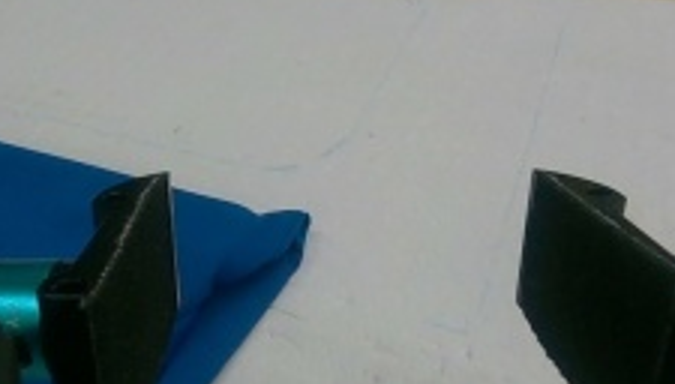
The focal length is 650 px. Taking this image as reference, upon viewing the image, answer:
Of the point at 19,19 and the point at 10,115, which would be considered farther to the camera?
the point at 19,19

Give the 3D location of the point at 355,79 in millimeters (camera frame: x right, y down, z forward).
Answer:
(8, -54, 319)

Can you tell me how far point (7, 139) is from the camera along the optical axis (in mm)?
290

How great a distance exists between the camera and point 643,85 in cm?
30.8

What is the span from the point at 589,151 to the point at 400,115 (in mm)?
79

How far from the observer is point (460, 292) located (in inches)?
8.57

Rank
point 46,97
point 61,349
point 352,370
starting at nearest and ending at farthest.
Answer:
point 61,349 → point 352,370 → point 46,97

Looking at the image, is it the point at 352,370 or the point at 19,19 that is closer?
the point at 352,370

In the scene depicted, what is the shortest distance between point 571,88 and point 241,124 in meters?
0.150

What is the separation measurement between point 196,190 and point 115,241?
176 millimetres

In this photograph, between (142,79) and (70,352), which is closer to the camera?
(70,352)

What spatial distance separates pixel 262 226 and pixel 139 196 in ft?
0.456

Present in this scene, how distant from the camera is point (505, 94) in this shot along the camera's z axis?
305 mm

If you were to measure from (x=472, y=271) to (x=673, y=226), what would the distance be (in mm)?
76

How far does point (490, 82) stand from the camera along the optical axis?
1.029 feet

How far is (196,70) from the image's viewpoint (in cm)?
33.0

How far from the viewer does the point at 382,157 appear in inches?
10.74

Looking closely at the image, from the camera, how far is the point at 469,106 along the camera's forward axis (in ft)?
0.980

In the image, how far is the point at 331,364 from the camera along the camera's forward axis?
19.7 centimetres

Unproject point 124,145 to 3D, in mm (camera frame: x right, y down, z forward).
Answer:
(-95, -21, 283)

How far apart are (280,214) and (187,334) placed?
0.060m

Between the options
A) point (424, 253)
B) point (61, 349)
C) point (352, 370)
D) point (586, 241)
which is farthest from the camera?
point (424, 253)

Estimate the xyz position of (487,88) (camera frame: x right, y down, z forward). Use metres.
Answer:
(0.068, -0.047, 0.309)
